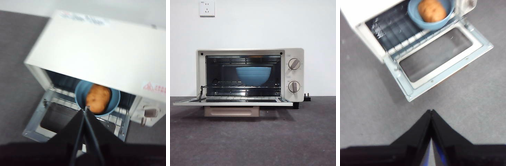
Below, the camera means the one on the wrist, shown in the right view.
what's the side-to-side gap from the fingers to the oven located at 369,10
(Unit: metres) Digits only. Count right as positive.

-0.132

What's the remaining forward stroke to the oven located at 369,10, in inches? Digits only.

10.5

